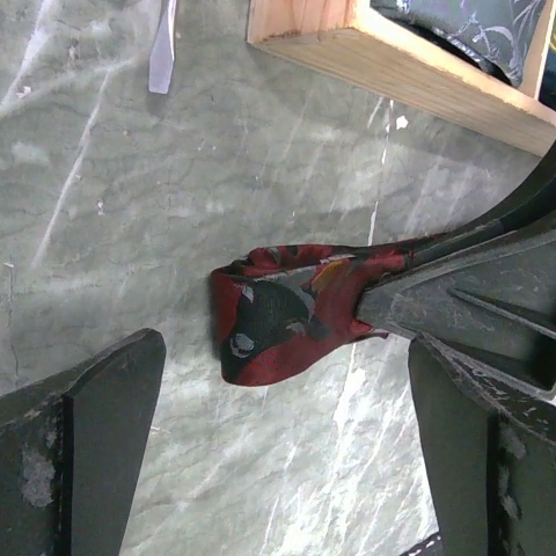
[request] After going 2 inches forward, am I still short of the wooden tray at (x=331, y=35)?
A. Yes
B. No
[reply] A. Yes
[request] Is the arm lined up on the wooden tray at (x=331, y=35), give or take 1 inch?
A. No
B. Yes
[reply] A. No
